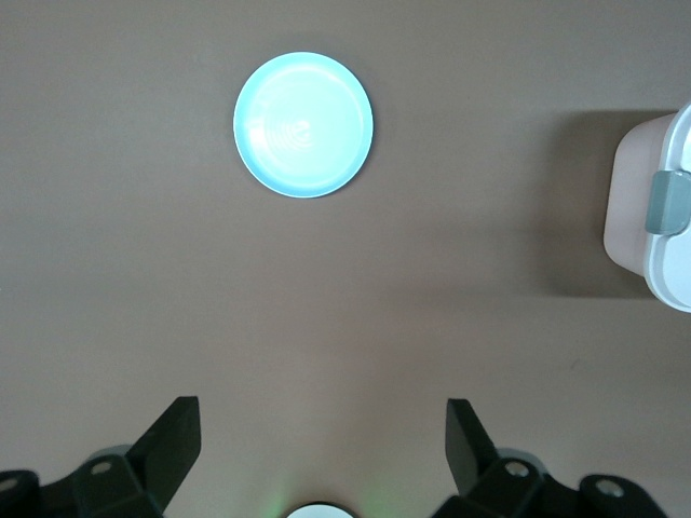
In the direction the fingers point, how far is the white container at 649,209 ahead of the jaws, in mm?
The white container at 649,209: 283 mm.
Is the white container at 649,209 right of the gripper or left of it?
I'm going with right.
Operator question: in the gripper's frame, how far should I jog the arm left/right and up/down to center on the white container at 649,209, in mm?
You'd move 326 mm to the right and 95 mm up.
